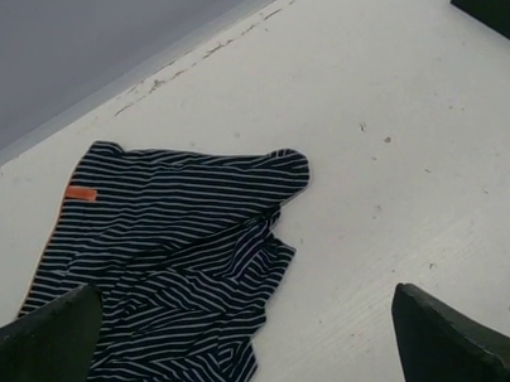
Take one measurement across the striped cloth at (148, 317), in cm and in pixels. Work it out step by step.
True span ≈ 20.5 cm
Opposite edges: (32, 280), (251, 350)
Span in pixels = sqrt((251 - 32)^2 + (350 - 280)^2) = 230 px
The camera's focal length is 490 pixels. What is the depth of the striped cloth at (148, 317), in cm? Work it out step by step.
Distance from the camera = focal length * true span / span in pixels = 490 * 20.5 / 230 = 43.7 cm
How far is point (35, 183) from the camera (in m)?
0.473
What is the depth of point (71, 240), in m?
0.446
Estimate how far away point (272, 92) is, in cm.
49.3
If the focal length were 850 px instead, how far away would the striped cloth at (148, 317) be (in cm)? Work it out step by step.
Distance from the camera = focal length * true span / span in pixels = 850 * 20.5 / 230 = 75.8 cm
